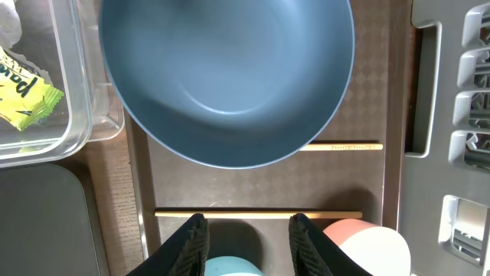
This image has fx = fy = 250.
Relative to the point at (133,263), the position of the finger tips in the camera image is higher.
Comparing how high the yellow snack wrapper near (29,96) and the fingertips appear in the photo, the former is higher.
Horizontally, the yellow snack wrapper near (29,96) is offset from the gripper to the left.
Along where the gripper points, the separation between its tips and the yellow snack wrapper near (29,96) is 9 cm.
